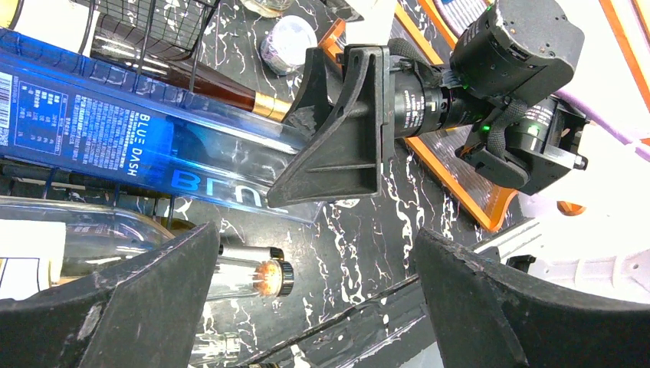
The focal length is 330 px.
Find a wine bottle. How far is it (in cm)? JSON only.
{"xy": [50, 21], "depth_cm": 26.1}
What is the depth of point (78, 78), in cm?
18.6
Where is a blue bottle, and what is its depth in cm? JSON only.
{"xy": [98, 122], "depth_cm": 19.5}
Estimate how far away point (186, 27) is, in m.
0.40
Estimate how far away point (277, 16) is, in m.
0.47
